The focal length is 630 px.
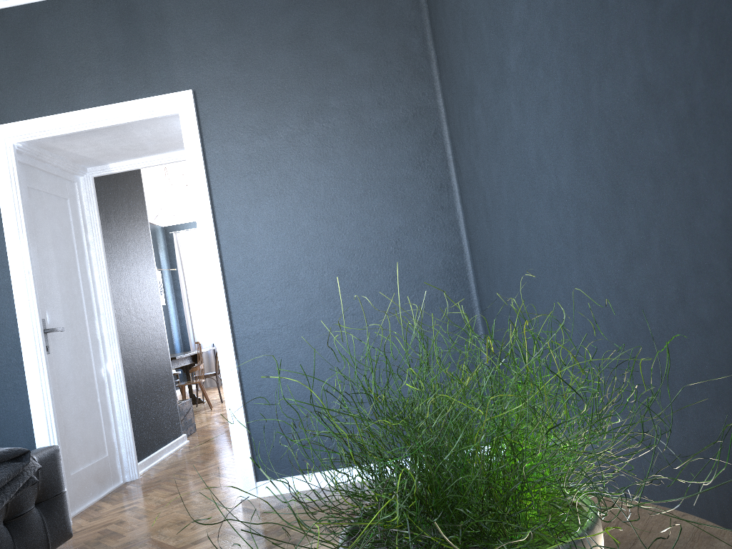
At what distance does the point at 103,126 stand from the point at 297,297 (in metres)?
1.46

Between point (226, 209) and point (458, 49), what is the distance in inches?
60.5

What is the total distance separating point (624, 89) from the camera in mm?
1098

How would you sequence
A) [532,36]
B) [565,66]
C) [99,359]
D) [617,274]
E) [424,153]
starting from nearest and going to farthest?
[617,274] < [565,66] < [532,36] < [424,153] < [99,359]

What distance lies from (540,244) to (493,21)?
0.73 m

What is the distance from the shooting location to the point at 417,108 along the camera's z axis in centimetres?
349

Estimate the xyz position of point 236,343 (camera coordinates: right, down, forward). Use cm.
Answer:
(-72, 32, 350)

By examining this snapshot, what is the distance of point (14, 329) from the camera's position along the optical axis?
11.7 feet

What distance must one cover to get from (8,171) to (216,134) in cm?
119

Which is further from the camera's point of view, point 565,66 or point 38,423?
point 38,423

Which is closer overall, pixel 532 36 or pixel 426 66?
pixel 532 36

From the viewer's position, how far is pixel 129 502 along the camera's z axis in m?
3.82

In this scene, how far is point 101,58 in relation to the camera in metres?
3.58

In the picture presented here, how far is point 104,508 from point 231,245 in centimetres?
177

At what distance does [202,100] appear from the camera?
140 inches

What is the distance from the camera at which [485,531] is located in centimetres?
54

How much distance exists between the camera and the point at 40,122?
3554 millimetres

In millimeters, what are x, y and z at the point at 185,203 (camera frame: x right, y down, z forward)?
(-2829, -1273, 9933)

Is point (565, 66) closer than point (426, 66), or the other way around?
point (565, 66)

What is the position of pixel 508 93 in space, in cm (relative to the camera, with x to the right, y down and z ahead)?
(44, -59, 195)

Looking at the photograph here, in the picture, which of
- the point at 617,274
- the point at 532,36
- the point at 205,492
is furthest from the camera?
the point at 205,492

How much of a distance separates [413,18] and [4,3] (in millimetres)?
2322

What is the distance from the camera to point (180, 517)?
10.9 ft
